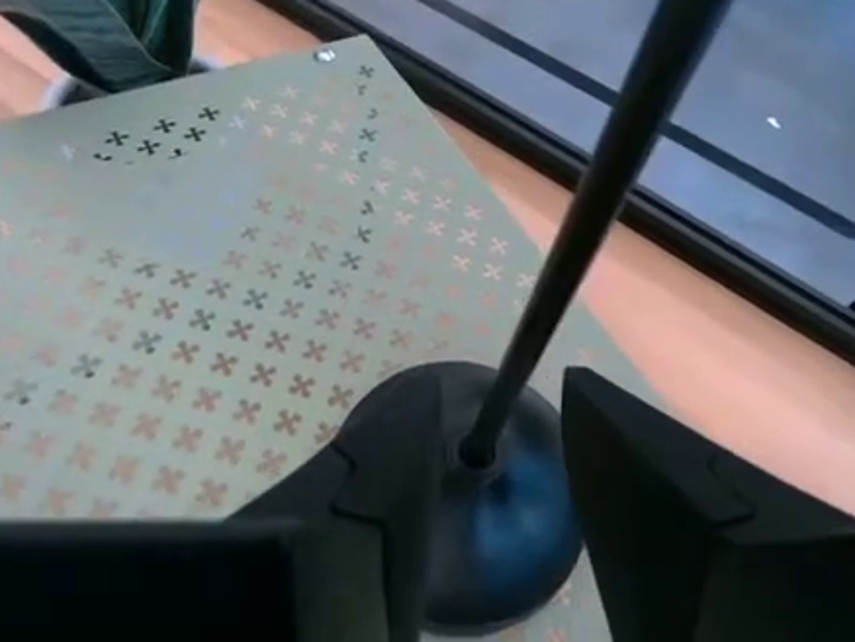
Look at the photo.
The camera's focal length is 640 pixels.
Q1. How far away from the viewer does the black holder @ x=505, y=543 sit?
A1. 13.7 centimetres

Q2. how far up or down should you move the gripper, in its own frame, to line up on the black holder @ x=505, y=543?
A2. down: 4.4 centimetres

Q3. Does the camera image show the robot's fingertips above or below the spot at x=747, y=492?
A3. above

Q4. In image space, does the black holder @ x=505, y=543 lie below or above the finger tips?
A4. below

